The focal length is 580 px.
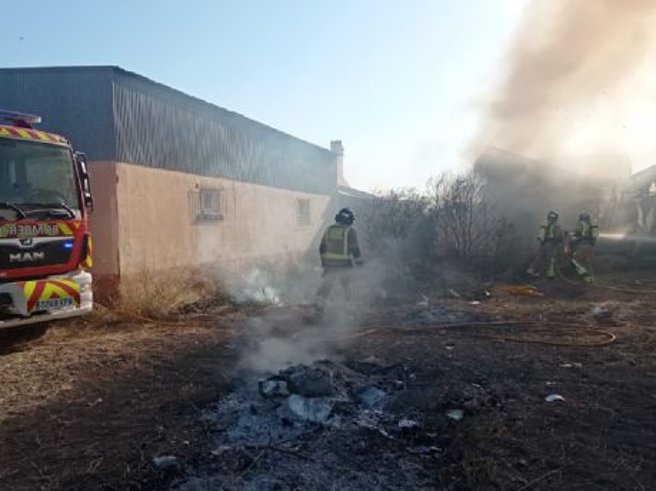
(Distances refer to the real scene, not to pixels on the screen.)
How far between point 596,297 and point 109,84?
9.39 metres

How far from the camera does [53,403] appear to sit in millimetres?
4650

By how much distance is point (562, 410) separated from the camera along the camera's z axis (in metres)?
4.53

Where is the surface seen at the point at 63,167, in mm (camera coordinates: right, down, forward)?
(-3156, -928, 6869)

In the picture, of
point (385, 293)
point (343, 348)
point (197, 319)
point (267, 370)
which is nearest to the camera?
point (267, 370)

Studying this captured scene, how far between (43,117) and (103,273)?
2719 millimetres

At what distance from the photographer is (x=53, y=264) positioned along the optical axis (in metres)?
6.49

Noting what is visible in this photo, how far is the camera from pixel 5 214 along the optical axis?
5938 mm

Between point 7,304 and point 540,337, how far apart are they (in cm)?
618

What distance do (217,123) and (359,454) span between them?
10.2m

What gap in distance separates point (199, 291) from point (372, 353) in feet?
17.3

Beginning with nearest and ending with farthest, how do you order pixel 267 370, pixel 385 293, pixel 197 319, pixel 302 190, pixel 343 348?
pixel 267 370 < pixel 343 348 < pixel 197 319 < pixel 385 293 < pixel 302 190

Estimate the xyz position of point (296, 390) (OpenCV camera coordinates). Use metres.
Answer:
(-0.25, 1.12, 4.48)

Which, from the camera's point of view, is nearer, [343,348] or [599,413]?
[599,413]

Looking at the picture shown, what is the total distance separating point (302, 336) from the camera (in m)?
7.26

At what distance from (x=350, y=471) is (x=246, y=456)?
26.5 inches

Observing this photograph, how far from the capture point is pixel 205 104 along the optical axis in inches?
479

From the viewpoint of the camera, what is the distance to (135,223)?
9.74 meters

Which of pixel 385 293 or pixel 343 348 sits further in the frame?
pixel 385 293

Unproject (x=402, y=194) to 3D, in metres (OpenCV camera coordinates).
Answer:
(2.26, -1.54, 17.84)

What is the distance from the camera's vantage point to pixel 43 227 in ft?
20.8

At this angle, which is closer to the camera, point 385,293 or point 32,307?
point 32,307

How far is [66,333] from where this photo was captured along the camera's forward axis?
25.2ft
